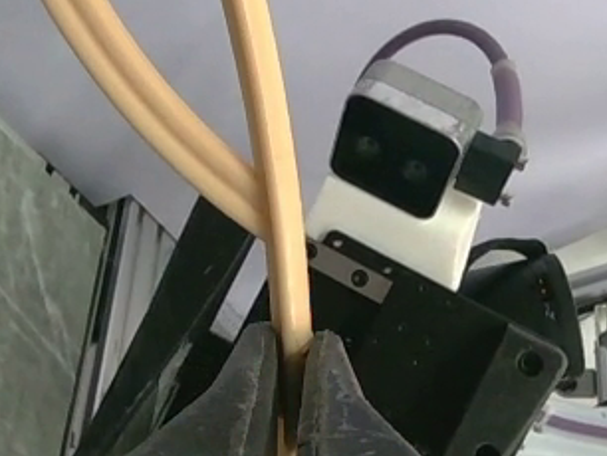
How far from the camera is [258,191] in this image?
143 mm

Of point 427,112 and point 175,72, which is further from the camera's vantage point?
point 175,72

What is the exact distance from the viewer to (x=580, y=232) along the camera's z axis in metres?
0.816

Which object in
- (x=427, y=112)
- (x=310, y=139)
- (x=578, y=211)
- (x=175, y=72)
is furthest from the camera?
(x=578, y=211)

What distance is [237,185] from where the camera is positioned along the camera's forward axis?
0.143 meters

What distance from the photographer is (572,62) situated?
0.645 metres

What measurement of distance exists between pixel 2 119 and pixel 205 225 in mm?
416

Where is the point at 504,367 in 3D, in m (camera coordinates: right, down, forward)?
(0.062, 0.043, 0.234)

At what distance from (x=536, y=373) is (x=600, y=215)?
614mm

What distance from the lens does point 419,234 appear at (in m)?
0.268

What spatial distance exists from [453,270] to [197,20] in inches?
14.91

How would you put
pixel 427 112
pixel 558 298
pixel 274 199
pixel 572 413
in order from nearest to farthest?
pixel 274 199 < pixel 427 112 < pixel 558 298 < pixel 572 413

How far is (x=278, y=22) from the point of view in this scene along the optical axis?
0.584 m

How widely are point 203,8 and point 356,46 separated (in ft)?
0.392

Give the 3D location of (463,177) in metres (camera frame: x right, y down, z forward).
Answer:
(0.053, -0.017, 0.255)

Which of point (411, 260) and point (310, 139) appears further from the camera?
point (310, 139)

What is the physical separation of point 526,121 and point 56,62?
1.310 feet

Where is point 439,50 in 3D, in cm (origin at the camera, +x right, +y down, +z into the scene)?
(10.9, -14.1, 62.2)

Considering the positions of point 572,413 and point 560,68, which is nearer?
point 572,413

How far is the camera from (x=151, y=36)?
591 millimetres

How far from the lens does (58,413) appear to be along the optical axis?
534 mm

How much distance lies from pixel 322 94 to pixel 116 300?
23.8cm

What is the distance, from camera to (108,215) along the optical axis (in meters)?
0.707
